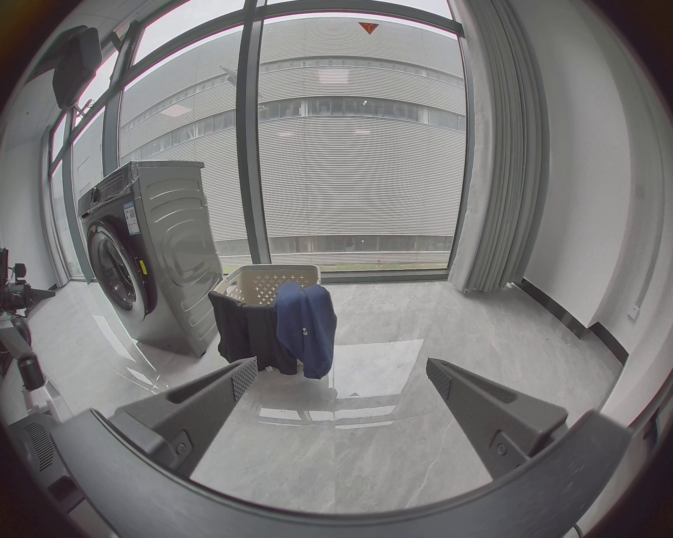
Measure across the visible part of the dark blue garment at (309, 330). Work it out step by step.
True size ≈ 18.3 cm
Edge pixels: (276, 328), (334, 333)
Apparent size = √((334 − 276)² + (333 − 328)²) = 58 px
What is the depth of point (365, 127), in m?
0.950
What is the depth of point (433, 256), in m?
1.350
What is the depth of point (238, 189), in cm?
105.8
